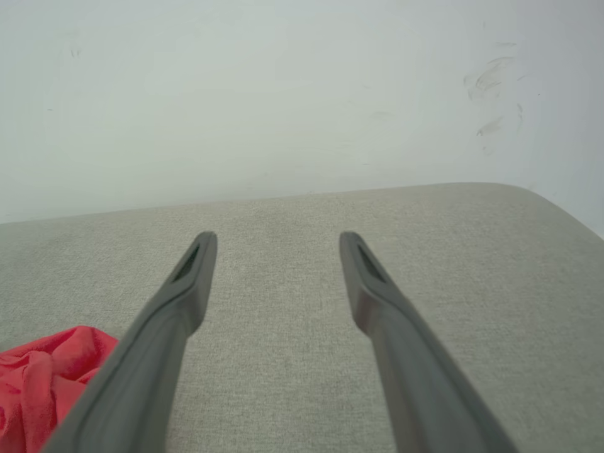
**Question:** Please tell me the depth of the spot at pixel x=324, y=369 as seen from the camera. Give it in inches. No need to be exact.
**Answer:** 9

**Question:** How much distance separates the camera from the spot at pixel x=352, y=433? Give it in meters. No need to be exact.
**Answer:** 0.20

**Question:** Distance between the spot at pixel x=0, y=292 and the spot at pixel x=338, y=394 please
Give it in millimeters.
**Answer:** 401

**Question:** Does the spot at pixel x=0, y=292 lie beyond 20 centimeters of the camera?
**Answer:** yes

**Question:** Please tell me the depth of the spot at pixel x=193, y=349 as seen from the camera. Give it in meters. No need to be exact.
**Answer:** 0.25

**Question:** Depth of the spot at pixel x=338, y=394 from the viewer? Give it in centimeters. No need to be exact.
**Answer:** 22

